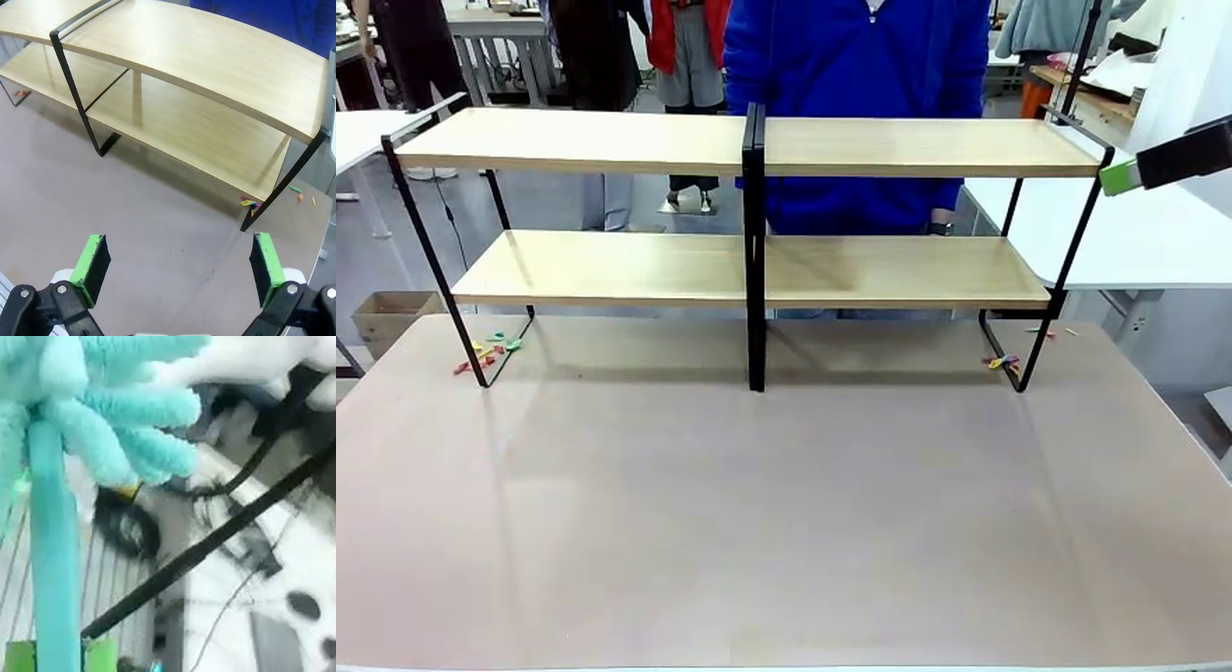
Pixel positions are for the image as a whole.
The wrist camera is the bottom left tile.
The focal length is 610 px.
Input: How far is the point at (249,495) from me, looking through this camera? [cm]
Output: It's 144.5cm away.
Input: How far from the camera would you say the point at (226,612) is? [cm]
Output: Somewhere near 114.9cm.
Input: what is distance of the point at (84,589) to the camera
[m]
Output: Looks like 1.085m.
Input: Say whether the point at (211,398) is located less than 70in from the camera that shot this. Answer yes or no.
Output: no
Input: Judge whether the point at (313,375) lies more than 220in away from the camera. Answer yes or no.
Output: no
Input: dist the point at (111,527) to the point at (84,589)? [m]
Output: They're about 0.174m apart.
